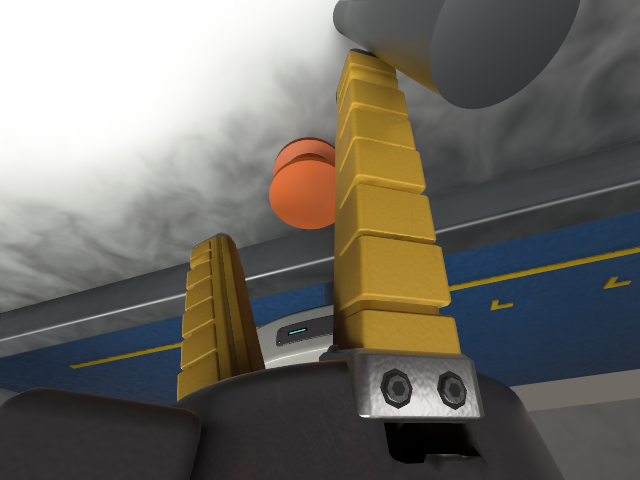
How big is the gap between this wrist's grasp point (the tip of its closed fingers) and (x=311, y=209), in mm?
80

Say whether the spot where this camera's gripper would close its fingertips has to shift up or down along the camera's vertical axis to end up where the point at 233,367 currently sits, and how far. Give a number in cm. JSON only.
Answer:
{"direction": "down", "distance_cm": 5.6}

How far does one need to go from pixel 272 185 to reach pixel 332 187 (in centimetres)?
4.8

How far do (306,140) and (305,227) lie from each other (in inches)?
2.99

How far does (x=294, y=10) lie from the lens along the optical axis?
16.7 cm

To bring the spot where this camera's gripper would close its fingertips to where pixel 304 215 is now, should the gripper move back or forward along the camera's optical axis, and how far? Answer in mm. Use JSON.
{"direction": "forward", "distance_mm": 83}

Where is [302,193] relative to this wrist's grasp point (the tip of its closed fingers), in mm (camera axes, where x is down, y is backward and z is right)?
(-24, -68, -15)

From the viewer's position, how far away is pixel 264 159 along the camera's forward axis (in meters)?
0.235

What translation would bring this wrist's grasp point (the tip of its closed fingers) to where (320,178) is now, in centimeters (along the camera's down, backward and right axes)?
(-3.4, -5.9, -0.1)

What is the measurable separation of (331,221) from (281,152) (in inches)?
2.98

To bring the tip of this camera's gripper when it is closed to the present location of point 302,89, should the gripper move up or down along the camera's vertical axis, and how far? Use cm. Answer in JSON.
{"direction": "up", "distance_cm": 10.4}

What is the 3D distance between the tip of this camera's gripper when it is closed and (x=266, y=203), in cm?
14.1

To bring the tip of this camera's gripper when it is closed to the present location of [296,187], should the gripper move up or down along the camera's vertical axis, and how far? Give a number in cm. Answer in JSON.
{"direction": "up", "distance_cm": 2.8}

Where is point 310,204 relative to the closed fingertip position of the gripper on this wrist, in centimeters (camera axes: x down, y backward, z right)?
(-1.6, -7.5, -0.9)

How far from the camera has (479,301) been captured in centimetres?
197.6

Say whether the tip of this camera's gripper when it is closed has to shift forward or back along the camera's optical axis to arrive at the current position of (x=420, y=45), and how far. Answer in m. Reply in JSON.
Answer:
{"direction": "back", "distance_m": 0.100}

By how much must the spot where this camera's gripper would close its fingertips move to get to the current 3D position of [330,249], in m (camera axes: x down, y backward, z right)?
(0.024, -0.115, 0.010)

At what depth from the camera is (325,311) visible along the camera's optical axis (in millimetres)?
429

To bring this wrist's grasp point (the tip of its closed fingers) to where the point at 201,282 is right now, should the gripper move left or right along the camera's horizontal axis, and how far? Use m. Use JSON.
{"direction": "left", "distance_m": 0.056}

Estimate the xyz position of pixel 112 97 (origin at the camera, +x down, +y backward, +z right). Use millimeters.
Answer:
(-111, -196, -161)
